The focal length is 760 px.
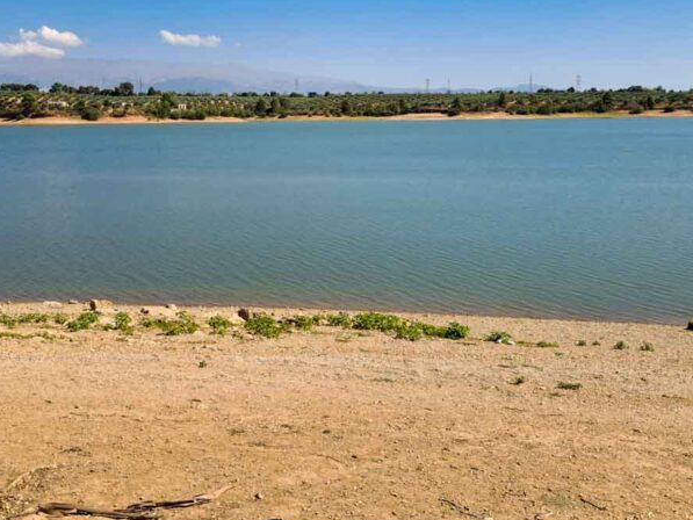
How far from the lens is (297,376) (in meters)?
9.75

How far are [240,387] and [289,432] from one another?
1.69 metres

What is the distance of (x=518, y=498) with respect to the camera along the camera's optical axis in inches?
253

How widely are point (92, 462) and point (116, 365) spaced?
136 inches

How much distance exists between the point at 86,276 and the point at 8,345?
7607mm

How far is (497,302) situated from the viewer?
1662 centimetres

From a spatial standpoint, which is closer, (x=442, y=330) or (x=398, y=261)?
(x=442, y=330)

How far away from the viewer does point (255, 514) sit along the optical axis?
5.86 m

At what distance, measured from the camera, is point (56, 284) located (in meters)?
17.6

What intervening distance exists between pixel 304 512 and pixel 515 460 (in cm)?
225

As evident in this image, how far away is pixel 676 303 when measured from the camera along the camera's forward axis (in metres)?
16.9

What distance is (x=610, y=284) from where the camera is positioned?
18.2 meters

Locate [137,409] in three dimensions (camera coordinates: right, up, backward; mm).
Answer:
(-2259, -1611, -8141)

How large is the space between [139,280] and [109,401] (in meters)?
10.1

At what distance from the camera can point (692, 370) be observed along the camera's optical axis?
11.1 m

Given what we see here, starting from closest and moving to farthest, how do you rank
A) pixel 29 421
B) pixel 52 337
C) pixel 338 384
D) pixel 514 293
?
pixel 29 421 → pixel 338 384 → pixel 52 337 → pixel 514 293

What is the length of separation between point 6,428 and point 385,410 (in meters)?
3.96

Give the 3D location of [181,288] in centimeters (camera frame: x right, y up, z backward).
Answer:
(-382, -66, -1739)

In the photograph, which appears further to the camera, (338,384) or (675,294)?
(675,294)

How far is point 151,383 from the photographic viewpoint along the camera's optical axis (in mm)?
9138

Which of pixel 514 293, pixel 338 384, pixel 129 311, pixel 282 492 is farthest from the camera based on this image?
pixel 514 293

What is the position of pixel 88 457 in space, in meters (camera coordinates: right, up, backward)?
(-2.33, -1.79, -6.79)

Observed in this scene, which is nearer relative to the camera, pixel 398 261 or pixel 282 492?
pixel 282 492
